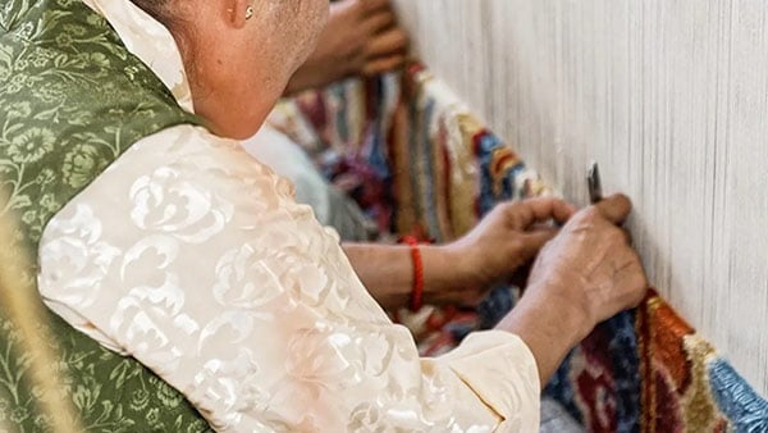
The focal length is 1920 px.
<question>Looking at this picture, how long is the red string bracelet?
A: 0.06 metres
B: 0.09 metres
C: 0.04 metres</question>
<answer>A</answer>
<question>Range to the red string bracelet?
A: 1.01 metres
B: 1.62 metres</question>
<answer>B</answer>
